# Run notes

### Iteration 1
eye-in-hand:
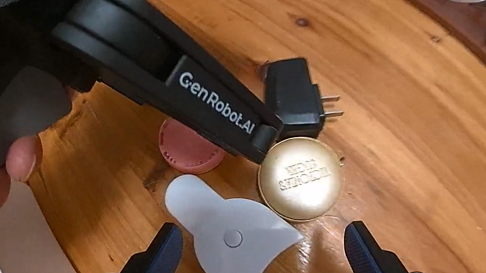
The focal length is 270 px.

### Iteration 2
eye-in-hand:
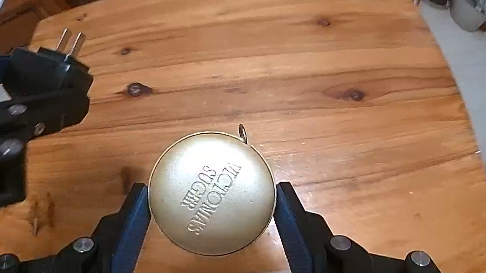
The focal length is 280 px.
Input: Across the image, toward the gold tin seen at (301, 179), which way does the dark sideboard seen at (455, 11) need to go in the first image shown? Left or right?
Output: Left
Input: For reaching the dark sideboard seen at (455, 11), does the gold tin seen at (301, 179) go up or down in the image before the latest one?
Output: Up
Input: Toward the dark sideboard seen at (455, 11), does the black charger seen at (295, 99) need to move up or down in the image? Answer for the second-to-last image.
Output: Up
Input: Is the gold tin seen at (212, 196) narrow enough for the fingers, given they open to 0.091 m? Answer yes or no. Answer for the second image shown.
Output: Yes
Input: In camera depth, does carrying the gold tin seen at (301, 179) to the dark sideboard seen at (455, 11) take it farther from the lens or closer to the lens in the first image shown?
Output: Farther
